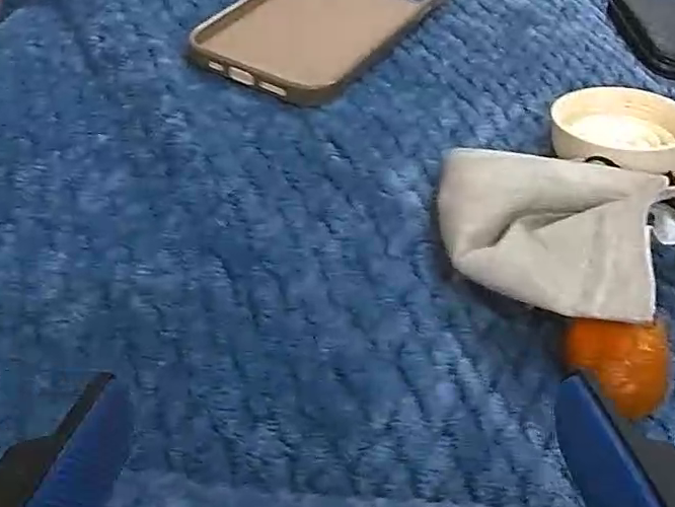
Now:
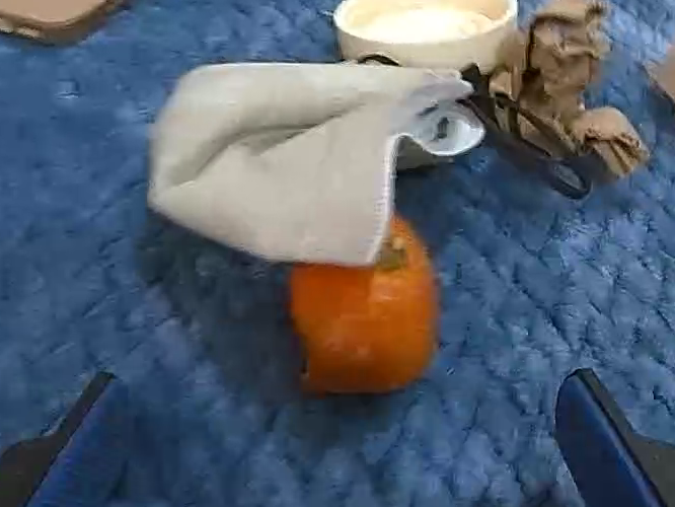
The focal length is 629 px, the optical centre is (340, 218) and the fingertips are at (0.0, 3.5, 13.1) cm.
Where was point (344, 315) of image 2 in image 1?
[618, 359]
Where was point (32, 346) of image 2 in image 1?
[351, 375]
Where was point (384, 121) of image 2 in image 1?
[635, 215]
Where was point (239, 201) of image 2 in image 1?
[537, 268]
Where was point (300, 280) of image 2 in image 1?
[581, 332]
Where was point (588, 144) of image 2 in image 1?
out of view
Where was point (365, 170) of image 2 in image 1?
[632, 253]
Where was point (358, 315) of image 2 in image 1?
[628, 360]
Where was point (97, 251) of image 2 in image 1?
[400, 298]
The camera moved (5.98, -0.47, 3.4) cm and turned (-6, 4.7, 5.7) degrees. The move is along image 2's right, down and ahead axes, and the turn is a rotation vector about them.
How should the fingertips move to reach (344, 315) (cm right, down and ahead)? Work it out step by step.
In image 1: (618, 359)
Lens distortion: too large to triangulate
Depth by eye ≈ 12.0 cm
Right of the camera = (x − centre x) × depth / focal length = (344 − 340) × 12.0 / 629 = 0.1 cm
Down from the camera = (y − centre y) × depth / focal length = (315 − 218) × 12.0 / 629 = 1.9 cm
From the fingertips = (right, down, depth) − fingertips = (0.1, 1.9, 12.0) − (0.0, 3.5, 13.1) = (0.1, -1.6, -1.1) cm
Between the fingers? no
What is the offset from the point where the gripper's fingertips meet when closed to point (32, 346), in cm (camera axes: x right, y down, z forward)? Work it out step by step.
In image 1: (351, 375)
Lens distortion: too large to triangulate
Depth by eye ≈ 12.5 cm
Right of the camera ≈ -6.8 cm
Down from the camera ≈ 2.8 cm
From the fingertips = (right, down, depth) − fingertips = (-6.8, 2.8, 12.5) − (0.0, 3.5, 13.1) = (-6.8, -0.7, -0.6) cm
Between the fingers? no
